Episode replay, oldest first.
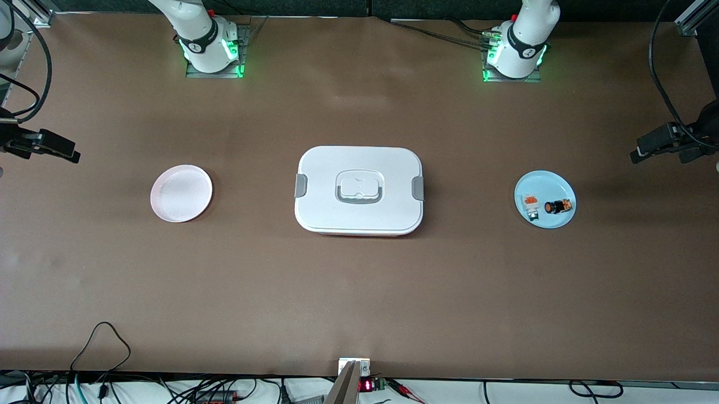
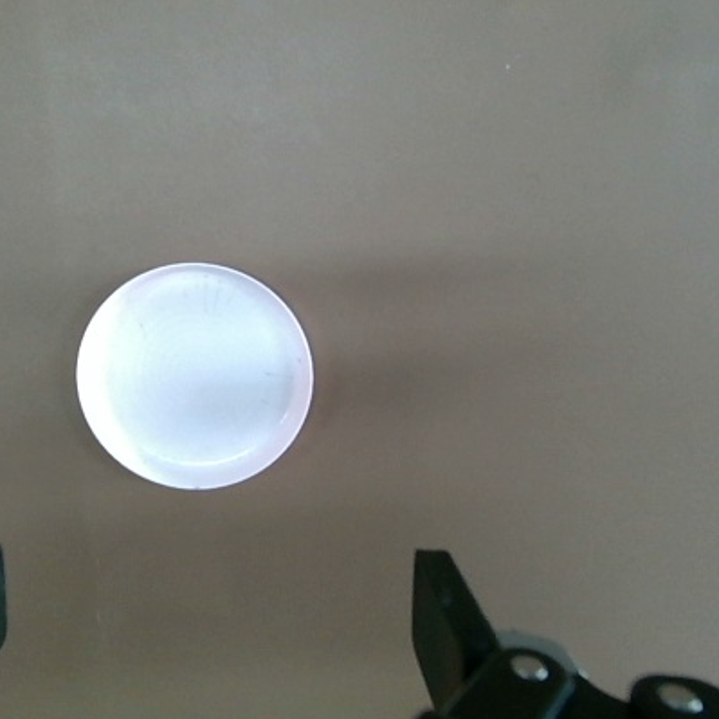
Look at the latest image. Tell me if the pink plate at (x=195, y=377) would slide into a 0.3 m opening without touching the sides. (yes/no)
Yes.
